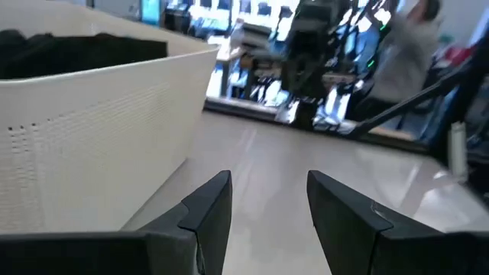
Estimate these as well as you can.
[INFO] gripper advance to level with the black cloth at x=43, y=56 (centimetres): 25.8
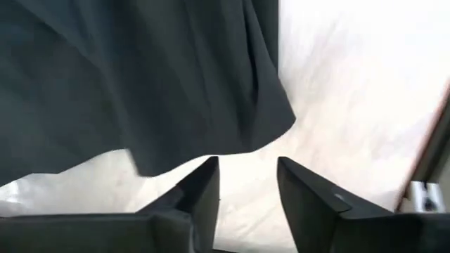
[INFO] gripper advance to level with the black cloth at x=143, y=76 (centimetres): 7.9
